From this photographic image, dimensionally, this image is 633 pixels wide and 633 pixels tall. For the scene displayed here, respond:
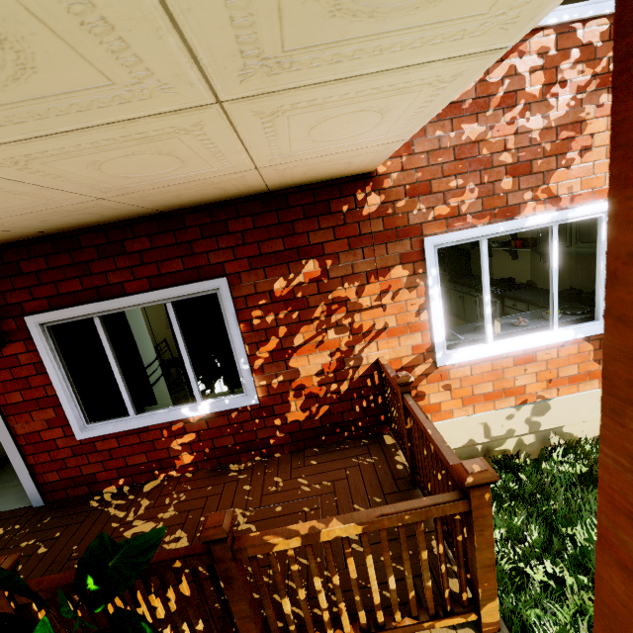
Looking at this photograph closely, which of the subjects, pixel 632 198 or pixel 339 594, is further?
pixel 339 594

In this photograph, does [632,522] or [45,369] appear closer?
[632,522]

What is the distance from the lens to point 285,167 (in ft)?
7.05

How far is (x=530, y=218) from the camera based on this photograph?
3160 millimetres

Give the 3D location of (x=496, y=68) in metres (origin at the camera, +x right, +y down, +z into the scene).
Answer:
(1.62, -2.23, 2.85)

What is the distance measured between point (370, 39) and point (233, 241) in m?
2.41

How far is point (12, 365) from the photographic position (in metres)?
3.23

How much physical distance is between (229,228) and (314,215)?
2.69 feet

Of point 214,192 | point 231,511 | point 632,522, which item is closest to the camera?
point 632,522

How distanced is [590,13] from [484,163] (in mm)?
1453

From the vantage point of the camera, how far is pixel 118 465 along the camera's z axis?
357 cm

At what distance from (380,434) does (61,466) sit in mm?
3591

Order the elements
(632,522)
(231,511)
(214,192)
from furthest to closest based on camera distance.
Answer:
(214,192), (231,511), (632,522)

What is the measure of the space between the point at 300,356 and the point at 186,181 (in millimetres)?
2001

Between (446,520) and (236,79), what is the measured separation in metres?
2.67

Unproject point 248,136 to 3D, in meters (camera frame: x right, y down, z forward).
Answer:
(-0.30, -0.81, 1.42)

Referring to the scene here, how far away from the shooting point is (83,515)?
3.30 metres

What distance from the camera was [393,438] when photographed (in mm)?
3545

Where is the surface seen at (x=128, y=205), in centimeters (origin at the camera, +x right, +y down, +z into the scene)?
(-140, -83, 236)

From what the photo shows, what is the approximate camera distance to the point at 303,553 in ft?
8.05

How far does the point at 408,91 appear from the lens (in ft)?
4.15

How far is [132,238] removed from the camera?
3.01 metres
